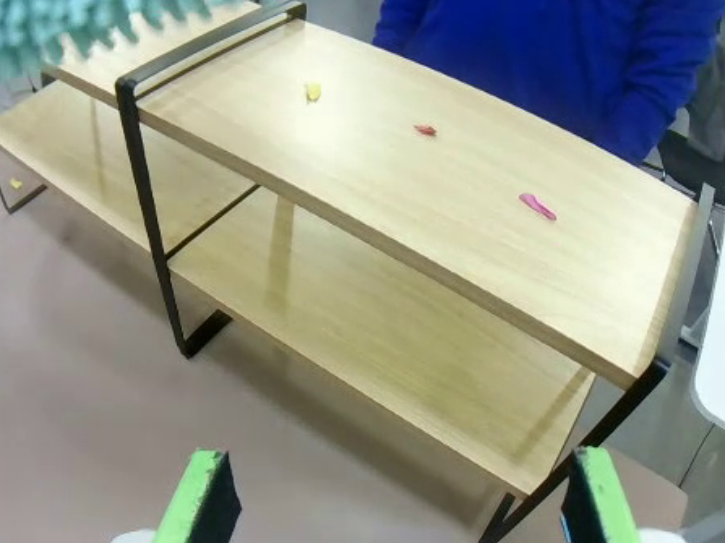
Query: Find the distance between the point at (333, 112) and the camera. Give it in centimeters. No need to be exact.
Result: around 42 cm
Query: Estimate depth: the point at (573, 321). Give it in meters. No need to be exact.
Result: around 0.31 m
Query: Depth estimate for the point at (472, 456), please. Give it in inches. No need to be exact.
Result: around 17 in
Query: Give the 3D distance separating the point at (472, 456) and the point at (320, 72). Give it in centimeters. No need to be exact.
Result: around 33 cm
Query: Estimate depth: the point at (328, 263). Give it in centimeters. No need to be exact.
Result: around 56 cm
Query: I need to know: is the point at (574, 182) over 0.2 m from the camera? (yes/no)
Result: yes
